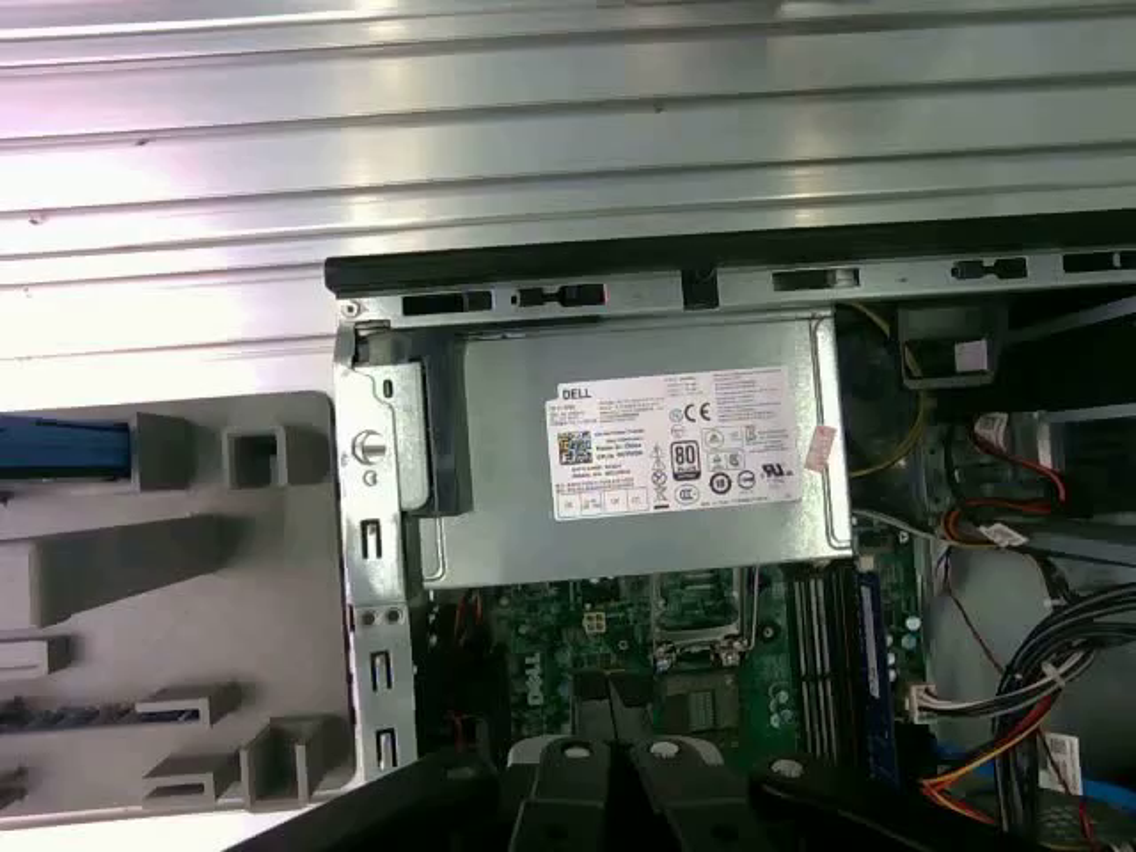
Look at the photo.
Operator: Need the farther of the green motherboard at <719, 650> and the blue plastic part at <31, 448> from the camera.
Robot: the green motherboard
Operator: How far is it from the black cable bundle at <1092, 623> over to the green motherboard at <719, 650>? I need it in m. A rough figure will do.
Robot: 0.17 m
